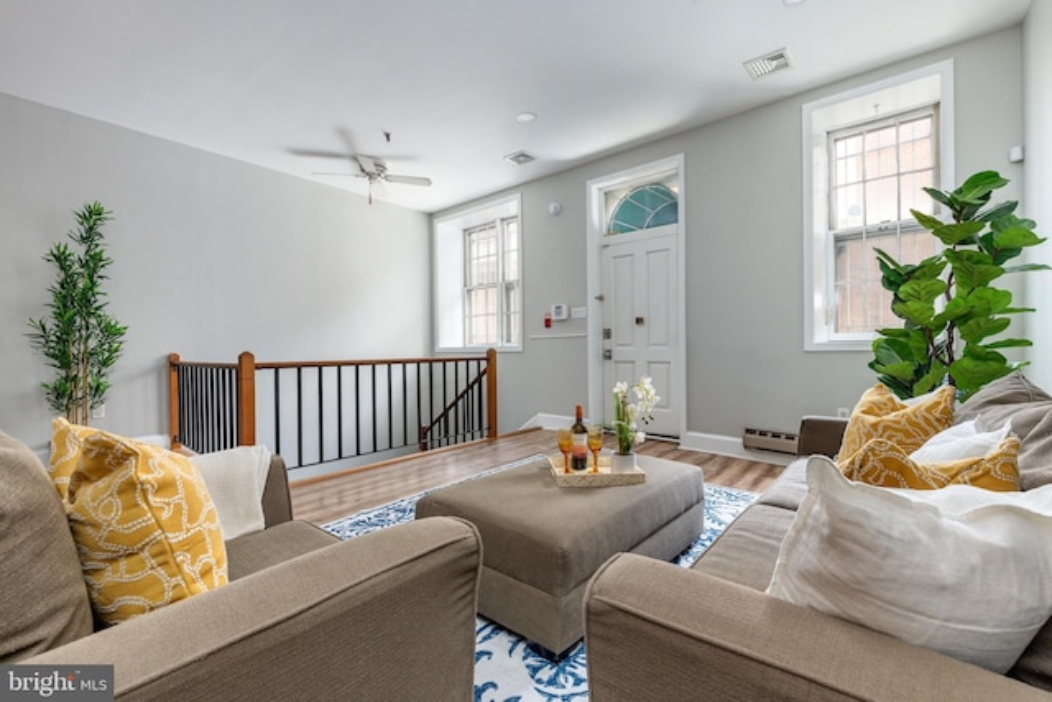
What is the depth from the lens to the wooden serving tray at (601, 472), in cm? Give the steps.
Edge pixels: (550, 471), (645, 472)
Real size parallel to the image plane ≈ 38.4 cm
Apparent size = sqrt((645 - 550)^2 + (472 - 471)^2) = 95 px
Focal length ≈ 450 px
Depth = focal length * real size / apparent size = 450 * 38.4 / 95 = 181.9 cm
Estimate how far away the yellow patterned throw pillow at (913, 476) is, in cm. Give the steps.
Edge pixels: (839, 465), (1018, 463)
Real size parallel to the image plane ≈ 32.5 cm
Apparent size = sqrt((1018 - 839)^2 + (465 - 463)^2) = 179 px
Depth = focal length * real size / apparent size = 450 * 32.5 / 179 = 81.7 cm
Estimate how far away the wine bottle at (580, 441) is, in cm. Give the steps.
Edge pixels: (579, 404), (580, 471)
Real size parallel to the image plane ≈ 27.9 cm
Apparent size = sqrt((580 - 579)^2 + (471 - 404)^2) = 67 px
Depth = focal length * real size / apparent size = 450 * 27.9 / 67 = 187.4 cm
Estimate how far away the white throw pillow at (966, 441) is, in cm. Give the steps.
Edge pixels: (914, 451), (1007, 437)
Real size parallel to the image plane ≈ 21.5 cm
Apparent size = sqrt((1007 - 914)^2 + (451 - 437)^2) = 94 px
Depth = focal length * real size / apparent size = 450 * 21.5 / 94 = 102.9 cm
